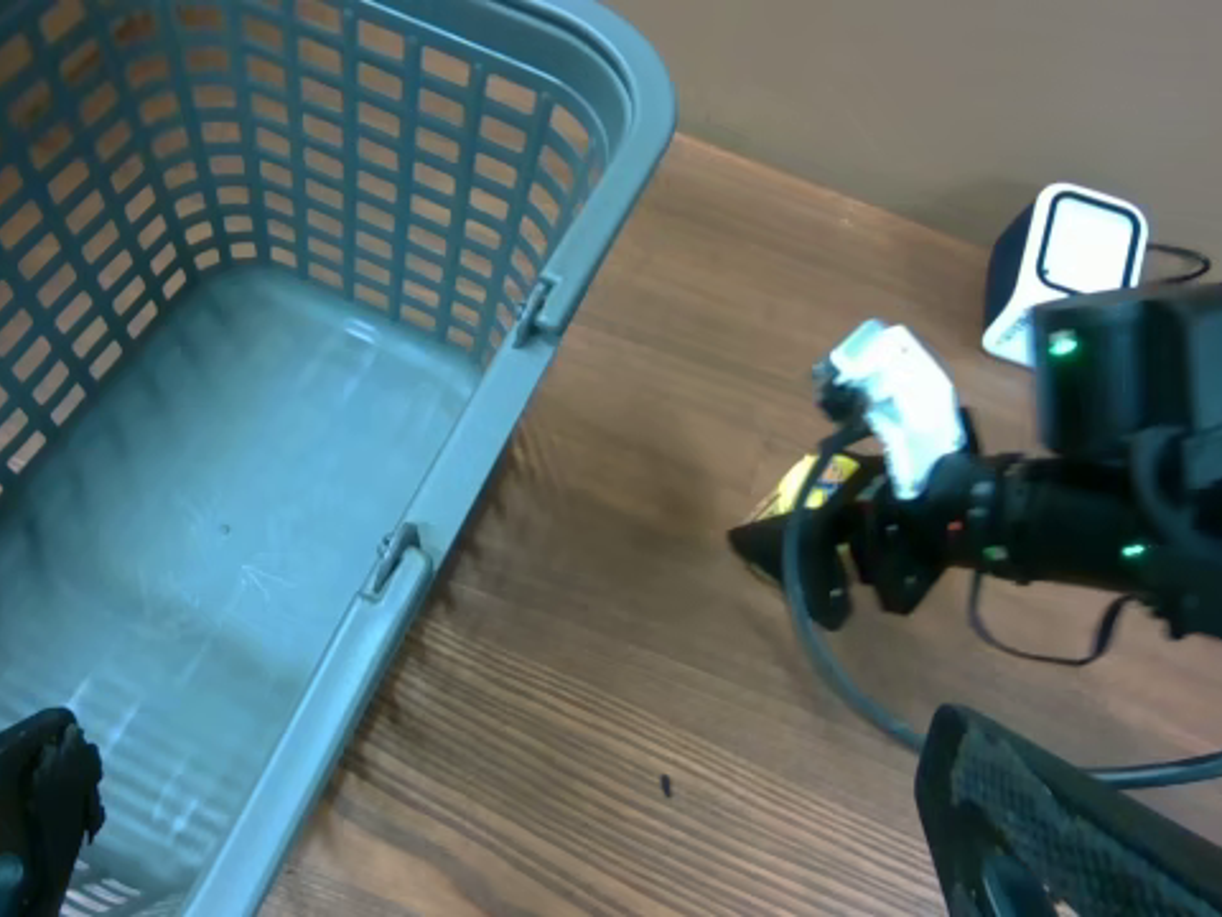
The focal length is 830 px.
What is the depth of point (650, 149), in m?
0.323
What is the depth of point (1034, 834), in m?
0.075
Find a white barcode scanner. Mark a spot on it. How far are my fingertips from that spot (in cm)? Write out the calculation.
Where the fingertips would meet: at (500, 752), depth ≈ 9.5 cm
White barcode scanner: at (1070, 250), depth ≈ 62.7 cm
Ahead = object depth - fingertip depth = 62.7 - 9.5 = 53.2 cm
Right of the fingertips ≈ 43.2 cm
Down from the fingertips ≈ -19.4 cm
Total distance = √(ahead² + right² + down²) = √(53.2² + 43.2² + (-19.4)²) = 71.2 cm
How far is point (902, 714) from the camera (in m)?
0.520
